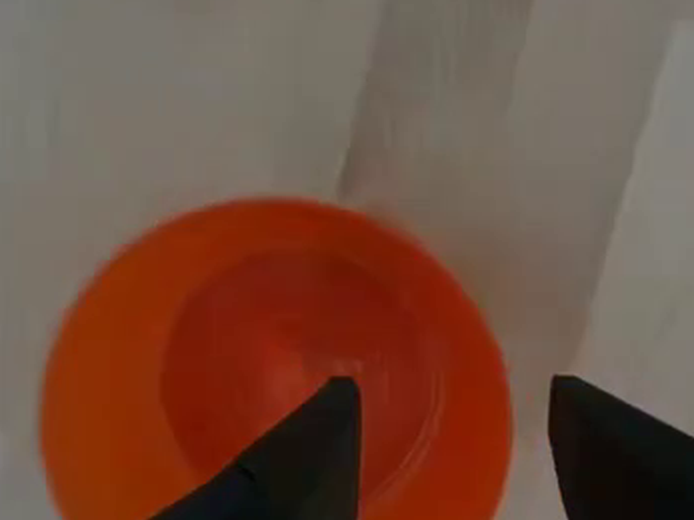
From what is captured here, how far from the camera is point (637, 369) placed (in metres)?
0.208

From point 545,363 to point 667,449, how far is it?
139mm

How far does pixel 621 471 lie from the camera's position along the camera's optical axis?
0.245ft

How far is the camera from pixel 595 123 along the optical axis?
7.88 inches

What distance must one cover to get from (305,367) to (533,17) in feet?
0.427

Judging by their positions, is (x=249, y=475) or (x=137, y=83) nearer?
(x=249, y=475)

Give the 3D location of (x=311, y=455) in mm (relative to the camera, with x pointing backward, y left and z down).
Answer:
(-74, 4, 23)

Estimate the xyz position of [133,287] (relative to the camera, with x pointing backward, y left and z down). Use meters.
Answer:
(-0.193, 0.061, 0.008)

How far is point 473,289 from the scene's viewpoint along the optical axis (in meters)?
0.207

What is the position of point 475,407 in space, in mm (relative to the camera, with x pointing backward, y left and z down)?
(-201, -41, 47)

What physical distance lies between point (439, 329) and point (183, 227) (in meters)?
0.084

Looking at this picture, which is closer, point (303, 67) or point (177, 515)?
point (177, 515)

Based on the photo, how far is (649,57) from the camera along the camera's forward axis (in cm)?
19.8

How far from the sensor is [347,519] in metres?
0.087

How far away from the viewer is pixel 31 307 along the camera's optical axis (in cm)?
21.3

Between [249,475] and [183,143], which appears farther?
[183,143]

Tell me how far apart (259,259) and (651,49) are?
139 millimetres

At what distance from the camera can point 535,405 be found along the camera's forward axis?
0.689ft

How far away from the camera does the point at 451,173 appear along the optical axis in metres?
0.204

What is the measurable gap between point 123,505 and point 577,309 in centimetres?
14.9

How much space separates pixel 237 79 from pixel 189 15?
0.023m
